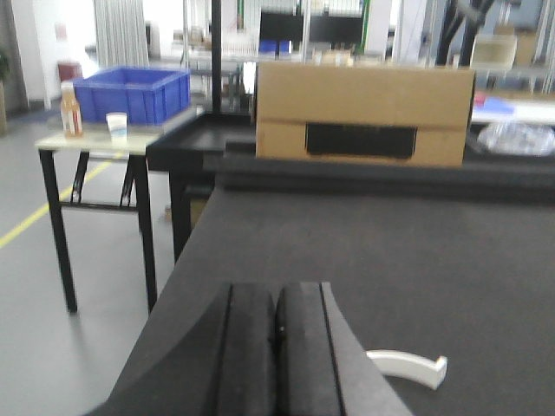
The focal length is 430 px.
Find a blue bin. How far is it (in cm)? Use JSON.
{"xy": [151, 94], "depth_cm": 149.4}
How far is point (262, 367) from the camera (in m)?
0.079
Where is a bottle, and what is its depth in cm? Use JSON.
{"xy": [70, 107], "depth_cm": 142.3}
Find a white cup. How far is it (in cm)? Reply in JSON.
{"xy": [116, 120], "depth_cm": 143.7}
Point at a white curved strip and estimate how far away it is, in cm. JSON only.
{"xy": [401, 364], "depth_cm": 48.1}
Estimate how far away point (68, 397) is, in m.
1.316
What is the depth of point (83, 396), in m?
1.321
